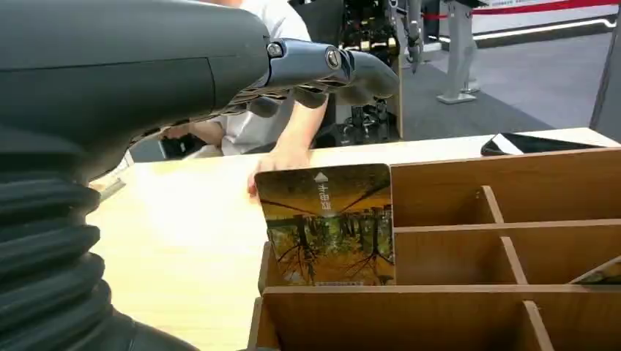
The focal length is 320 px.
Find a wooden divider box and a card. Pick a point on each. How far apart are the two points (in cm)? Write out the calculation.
Wooden divider box: at (504, 183), depth ≈ 13.9 cm
Card: at (329, 224), depth ≈ 12.6 cm
Offset across the image ≈ 8.0 cm
Depth offset = 13.9 - 12.6 = 1.3 cm
Straight-line distance = √(offset across the image² + depth offset²) = √(8.0² + 1.3²) = 8.1 cm
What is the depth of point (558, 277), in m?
0.12
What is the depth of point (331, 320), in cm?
12.1
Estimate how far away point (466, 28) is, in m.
2.80
